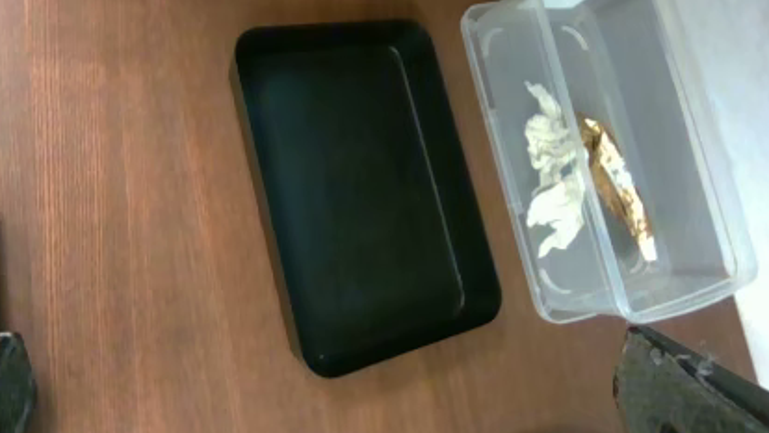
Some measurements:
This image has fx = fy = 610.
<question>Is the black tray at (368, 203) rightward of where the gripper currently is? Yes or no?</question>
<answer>Yes</answer>
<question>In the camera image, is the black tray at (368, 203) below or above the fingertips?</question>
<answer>Above</answer>
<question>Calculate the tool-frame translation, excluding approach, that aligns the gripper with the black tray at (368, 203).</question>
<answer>Right by 0.032 m and down by 0.195 m</answer>
